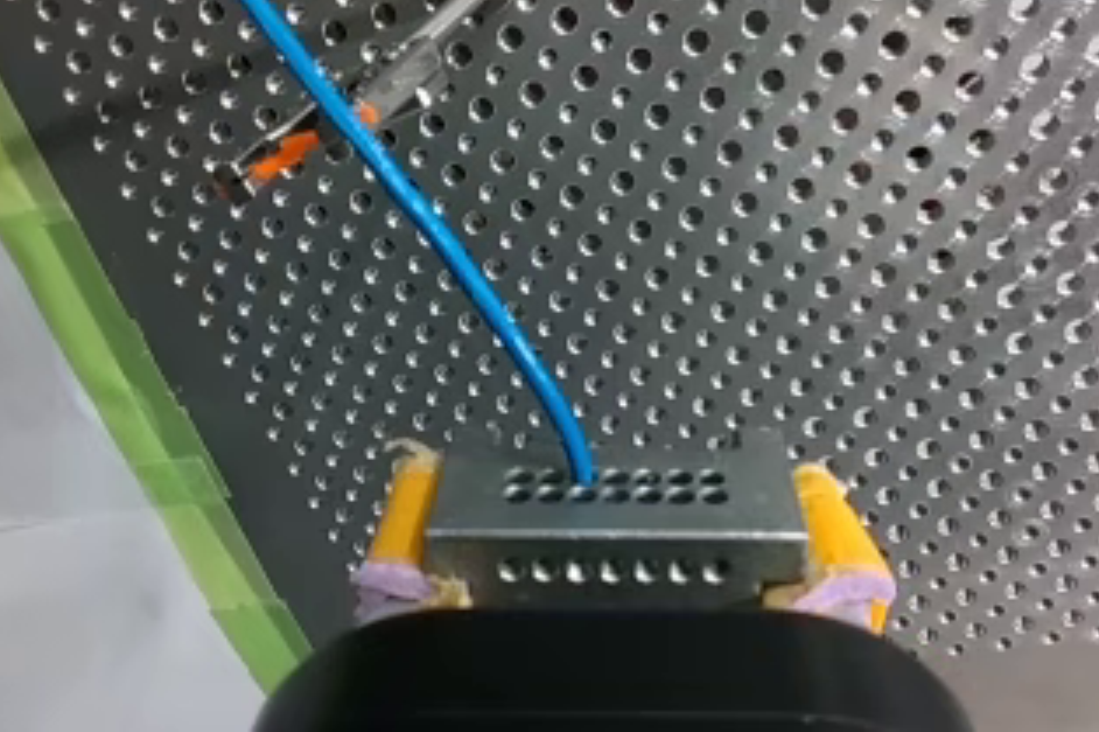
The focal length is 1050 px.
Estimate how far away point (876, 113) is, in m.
0.353
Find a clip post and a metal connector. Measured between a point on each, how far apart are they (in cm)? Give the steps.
Clip post: pixel (379, 82), depth ~ 22.8 cm
Metal connector: pixel (680, 551), depth ~ 11.1 cm
Gap across the image ~ 9.6 cm
Depth gap = 22.8 - 11.1 = 11.7 cm
Straight-line distance = sqrt(gap across the image**2 + depth gap**2) = sqrt(9.6**2 + 11.7**2) = 15.1 cm
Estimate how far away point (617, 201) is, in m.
0.385
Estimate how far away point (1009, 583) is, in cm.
44.6
